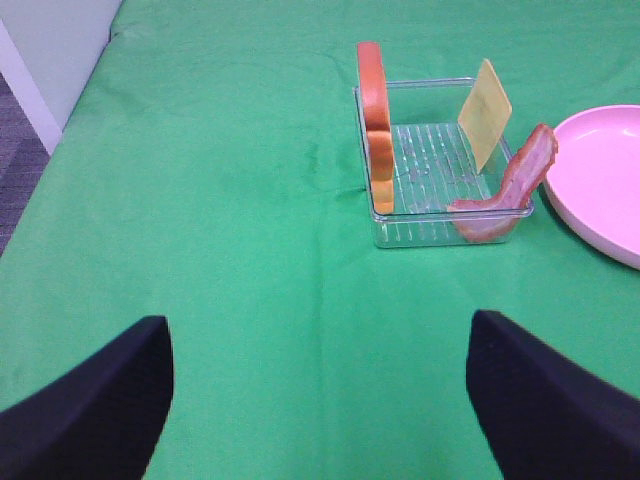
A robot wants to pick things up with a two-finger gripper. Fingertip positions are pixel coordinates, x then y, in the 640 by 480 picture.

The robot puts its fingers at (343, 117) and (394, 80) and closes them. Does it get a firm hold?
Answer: No

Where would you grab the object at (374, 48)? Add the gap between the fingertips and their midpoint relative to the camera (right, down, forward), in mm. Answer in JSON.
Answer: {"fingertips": [[454, 146], [561, 165]], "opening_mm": 86, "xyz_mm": [160, -53, 420]}

